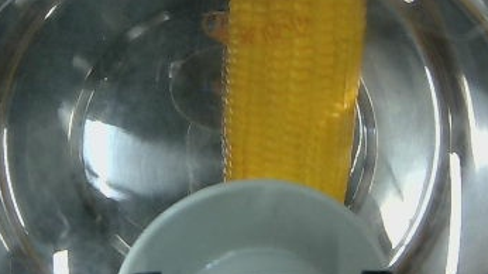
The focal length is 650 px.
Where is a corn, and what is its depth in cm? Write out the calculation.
Location: (295, 44)
Endpoints: (226, 65), (358, 78)
Span in pixels = √((358 − 226)² + (78 − 65)²) = 133 px
Actual span ≈ 4.9 cm
Distance from the camera = focal length × actual span ÷ span in pixels = 650 × 4.9 ÷ 133 = 23.9 cm
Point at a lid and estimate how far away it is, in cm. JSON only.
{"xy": [203, 3], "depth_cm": 26.9}
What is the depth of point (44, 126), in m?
0.27
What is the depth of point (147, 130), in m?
0.29
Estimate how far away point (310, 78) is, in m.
0.23
